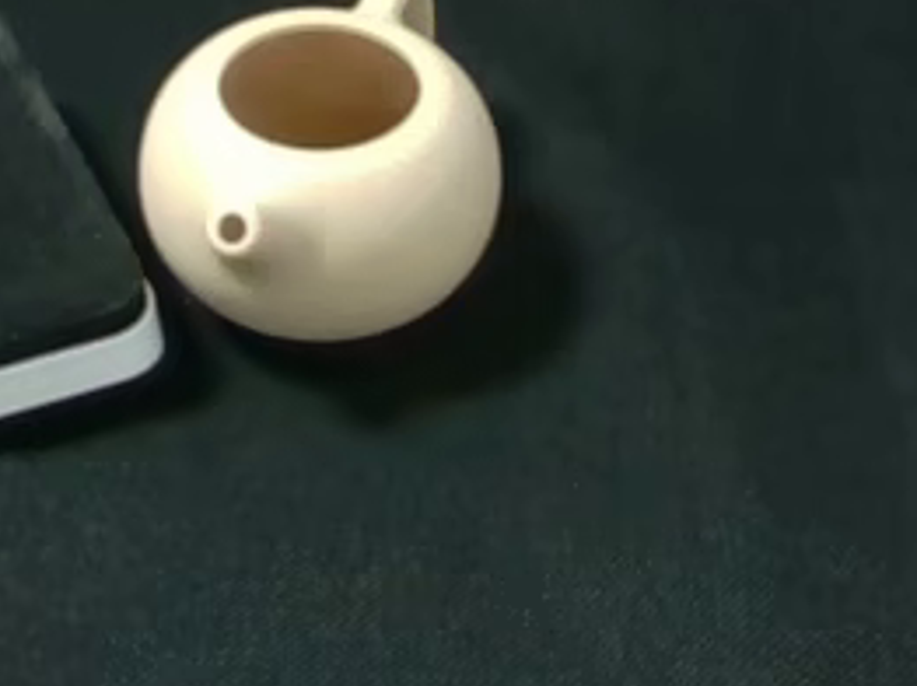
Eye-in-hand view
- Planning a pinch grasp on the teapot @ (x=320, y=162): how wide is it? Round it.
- Somewhere near 3 inches.
